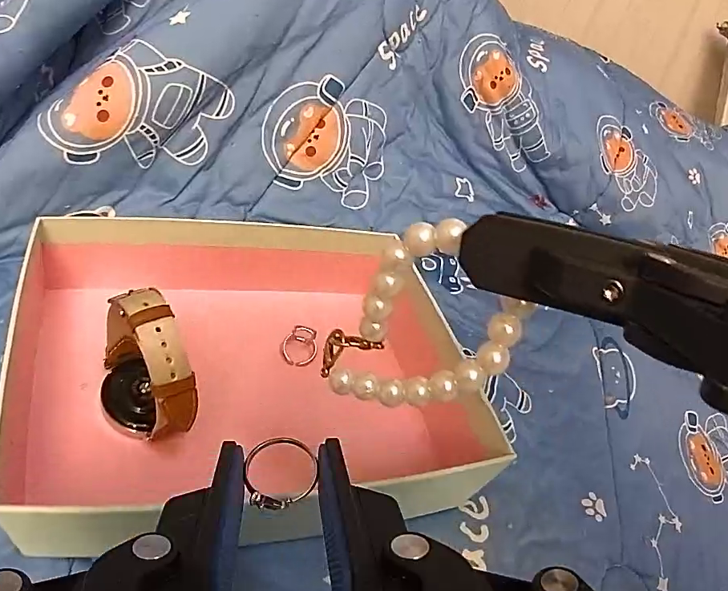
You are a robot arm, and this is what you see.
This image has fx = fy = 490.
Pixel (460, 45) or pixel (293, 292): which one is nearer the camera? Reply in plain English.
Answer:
Measured from the camera, the closer of pixel (460, 45) and pixel (293, 292) is pixel (293, 292).
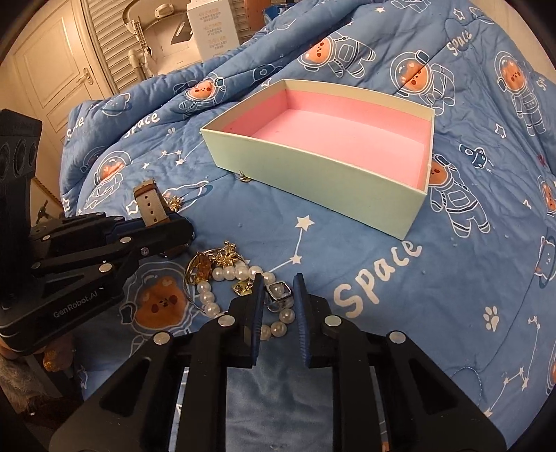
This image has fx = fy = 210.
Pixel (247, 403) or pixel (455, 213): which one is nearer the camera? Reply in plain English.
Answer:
Measured from the camera, the closer of pixel (247, 403) and pixel (455, 213) is pixel (247, 403).
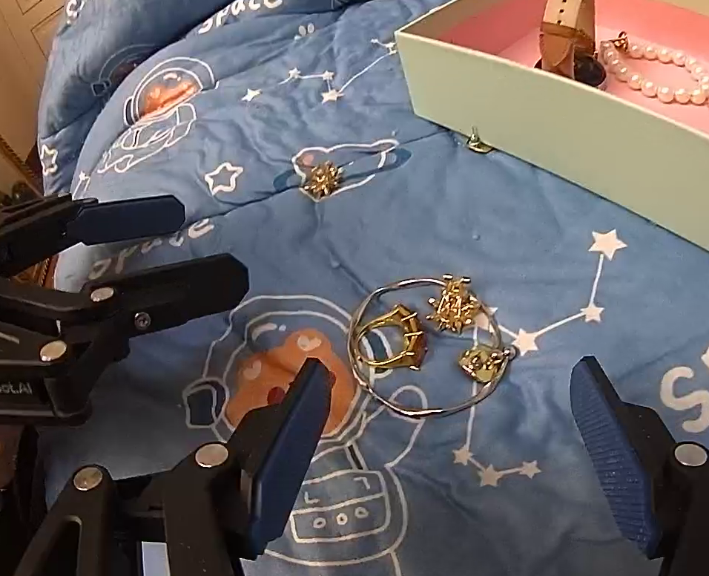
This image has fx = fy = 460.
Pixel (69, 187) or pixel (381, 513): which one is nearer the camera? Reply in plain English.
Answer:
Measured from the camera, the closer of pixel (69, 187) and pixel (381, 513) is pixel (381, 513).
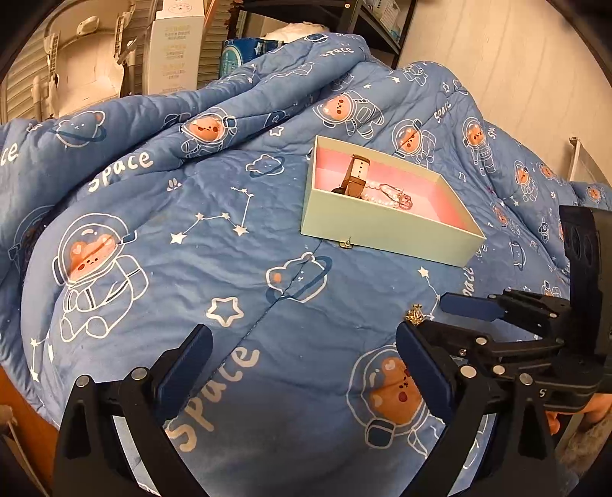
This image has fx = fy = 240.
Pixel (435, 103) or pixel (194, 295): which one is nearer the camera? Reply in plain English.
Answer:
Measured from the camera, the closer of pixel (435, 103) and pixel (194, 295) is pixel (194, 295).
